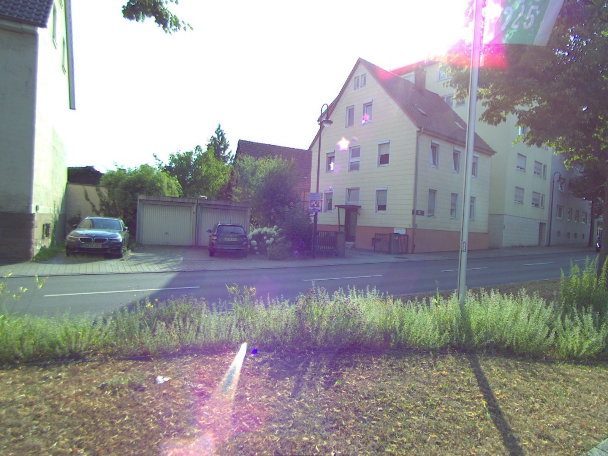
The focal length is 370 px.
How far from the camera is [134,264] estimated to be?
40.7 feet

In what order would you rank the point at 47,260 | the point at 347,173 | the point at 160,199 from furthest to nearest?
the point at 347,173 > the point at 160,199 > the point at 47,260

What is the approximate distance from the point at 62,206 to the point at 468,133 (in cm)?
2151

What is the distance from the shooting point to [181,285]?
8.73 m

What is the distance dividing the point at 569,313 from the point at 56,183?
20016mm

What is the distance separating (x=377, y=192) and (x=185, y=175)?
23560 millimetres

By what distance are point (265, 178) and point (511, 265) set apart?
1297 cm

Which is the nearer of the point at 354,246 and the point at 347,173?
the point at 354,246

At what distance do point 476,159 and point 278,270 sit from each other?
65.2ft

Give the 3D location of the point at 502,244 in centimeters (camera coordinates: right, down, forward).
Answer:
(1588, 127, 2989)

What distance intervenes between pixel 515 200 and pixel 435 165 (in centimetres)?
1241

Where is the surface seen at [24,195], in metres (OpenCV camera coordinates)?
(-8.80, -0.99, 11.86)

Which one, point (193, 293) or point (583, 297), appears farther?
point (193, 293)

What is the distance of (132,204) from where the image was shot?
21.1 m

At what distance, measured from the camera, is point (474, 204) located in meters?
26.5

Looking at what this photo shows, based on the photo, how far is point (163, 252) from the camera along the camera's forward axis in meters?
15.9

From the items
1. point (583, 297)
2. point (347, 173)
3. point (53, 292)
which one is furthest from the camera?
point (347, 173)

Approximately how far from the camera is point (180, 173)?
128 ft

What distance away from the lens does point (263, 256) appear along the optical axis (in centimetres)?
1625

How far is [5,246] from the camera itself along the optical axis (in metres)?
11.6

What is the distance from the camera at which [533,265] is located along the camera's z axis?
15.9 meters

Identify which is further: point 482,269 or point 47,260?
point 482,269

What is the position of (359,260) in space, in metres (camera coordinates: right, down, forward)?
(2.48, 1.37, 16.70)
